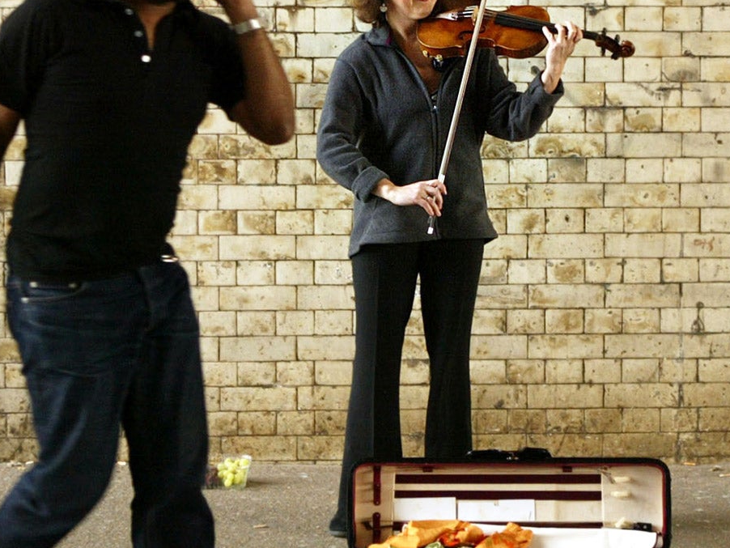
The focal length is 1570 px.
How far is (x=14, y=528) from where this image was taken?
3586 millimetres

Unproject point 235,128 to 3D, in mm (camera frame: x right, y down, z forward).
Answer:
(-529, -595, 6407)

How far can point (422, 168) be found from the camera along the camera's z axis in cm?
516

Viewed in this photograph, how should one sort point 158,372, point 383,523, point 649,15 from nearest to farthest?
point 158,372 → point 383,523 → point 649,15

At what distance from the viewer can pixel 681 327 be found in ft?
21.2

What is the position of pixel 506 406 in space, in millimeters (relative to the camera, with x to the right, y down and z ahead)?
(580, 542, 6479)

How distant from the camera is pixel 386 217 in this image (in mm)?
5079

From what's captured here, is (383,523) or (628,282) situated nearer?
(383,523)

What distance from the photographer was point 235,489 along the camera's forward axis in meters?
6.09

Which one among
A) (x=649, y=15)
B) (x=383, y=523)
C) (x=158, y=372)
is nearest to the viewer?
(x=158, y=372)

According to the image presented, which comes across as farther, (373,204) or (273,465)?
(273,465)

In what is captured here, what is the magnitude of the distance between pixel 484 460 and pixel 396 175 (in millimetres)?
979

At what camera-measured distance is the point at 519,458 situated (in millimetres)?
4956

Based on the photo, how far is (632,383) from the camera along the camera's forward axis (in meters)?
6.46

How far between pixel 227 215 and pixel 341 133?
4.75ft

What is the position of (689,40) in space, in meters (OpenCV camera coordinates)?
(1.32, -0.95, 6.30)

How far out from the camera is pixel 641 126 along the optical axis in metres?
6.35

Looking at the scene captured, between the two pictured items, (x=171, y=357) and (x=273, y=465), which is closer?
(x=171, y=357)

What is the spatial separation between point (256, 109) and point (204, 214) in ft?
9.30

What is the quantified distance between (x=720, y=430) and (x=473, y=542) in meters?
2.08

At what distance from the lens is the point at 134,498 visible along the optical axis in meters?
3.65

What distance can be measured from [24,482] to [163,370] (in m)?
0.39

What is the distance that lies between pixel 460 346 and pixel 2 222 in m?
2.20
